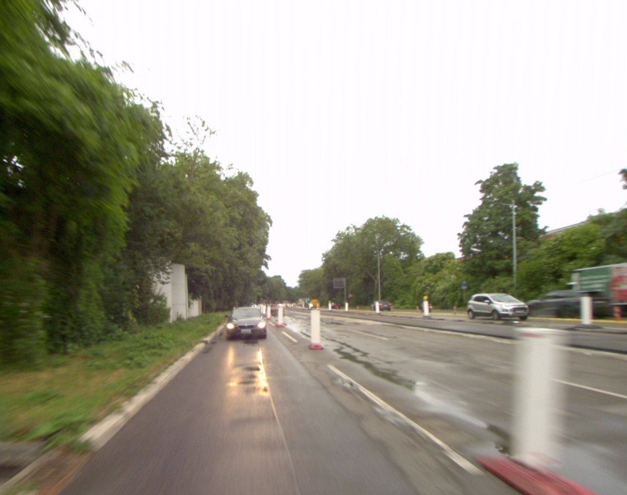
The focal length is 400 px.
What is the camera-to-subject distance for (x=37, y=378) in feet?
22.2

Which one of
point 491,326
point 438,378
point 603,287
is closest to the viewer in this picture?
point 438,378

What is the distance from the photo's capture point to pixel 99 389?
6.33 meters

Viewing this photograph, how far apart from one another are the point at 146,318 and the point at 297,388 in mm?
17403

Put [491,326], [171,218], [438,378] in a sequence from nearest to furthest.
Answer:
1. [438,378]
2. [491,326]
3. [171,218]

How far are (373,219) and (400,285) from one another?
53.6ft

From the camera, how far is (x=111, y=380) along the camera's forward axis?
7046mm

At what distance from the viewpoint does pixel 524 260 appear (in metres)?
40.0

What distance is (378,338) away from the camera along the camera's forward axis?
1858 centimetres

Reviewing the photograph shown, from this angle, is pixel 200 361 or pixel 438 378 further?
pixel 200 361

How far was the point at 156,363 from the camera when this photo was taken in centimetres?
940

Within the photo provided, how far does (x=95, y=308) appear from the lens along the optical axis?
1165cm

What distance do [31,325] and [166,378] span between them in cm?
279

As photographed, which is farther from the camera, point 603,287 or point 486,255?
point 486,255

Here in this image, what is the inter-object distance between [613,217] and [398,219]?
4723 cm

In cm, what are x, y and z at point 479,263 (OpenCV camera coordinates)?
(1590, 191, 4287)

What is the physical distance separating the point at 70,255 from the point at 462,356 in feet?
37.8

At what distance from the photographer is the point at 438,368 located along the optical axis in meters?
10.2

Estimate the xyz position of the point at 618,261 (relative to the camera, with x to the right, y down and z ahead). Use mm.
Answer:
(19800, 1299, 30383)

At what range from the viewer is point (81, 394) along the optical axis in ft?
19.0

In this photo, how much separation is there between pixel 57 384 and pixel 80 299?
4318 mm

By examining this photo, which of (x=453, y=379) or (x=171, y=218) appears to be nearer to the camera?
(x=453, y=379)

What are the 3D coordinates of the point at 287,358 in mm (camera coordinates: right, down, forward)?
(-883, 3468, 12074)
